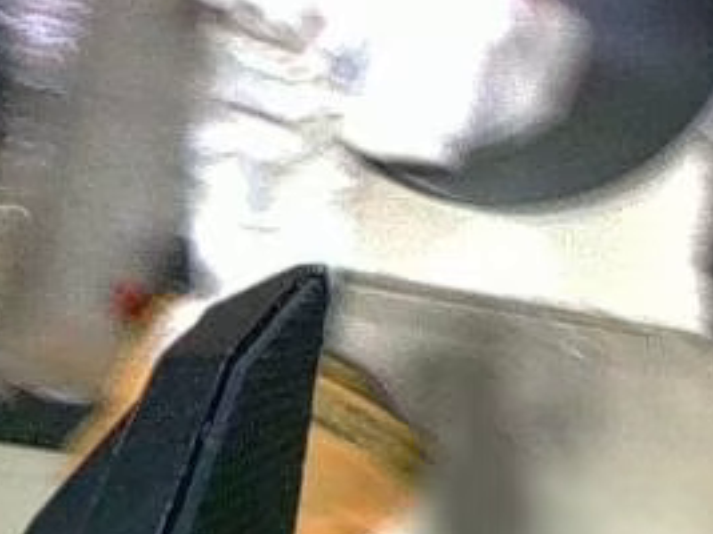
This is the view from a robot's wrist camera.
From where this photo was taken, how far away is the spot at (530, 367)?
Around 69.8 centimeters.
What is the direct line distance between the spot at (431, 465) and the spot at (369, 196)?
Around 17.1 centimeters.
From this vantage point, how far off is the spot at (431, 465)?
Around 68.6 centimeters.
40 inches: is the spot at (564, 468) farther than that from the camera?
No.
